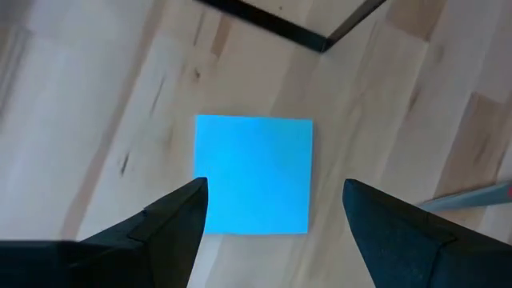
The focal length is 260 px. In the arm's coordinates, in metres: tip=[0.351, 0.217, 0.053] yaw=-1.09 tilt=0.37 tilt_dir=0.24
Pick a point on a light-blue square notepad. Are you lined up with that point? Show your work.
Light-blue square notepad: pixel (253, 155)
Where the gripper would land: (264, 175)
Gap right in the image ~ -0.009 m
Gap up in the image ~ 0.014 m
Image right, in the arm's axes = (cos(yaw), sin(yaw)) = (cos(-1.09), sin(-1.09)) = (0.462, -0.887)
Image up, in the arm's axes = (-sin(yaw), cos(yaw)) = (0.887, 0.462)
Move = gap right * image right + gap up * image up = -0.009 * (0.462, -0.887) + 0.014 * (0.887, 0.462) = (0.008, 0.014) m
New position = tip + move = (0.351, 0.217) + (0.008, 0.014) = (0.359, 0.231) m
Distance to move = sqrt(0.008**2 + 0.014**2) = 0.016 m
Lined up (within 0.02 m)? 0.016 < 0.02, so yes
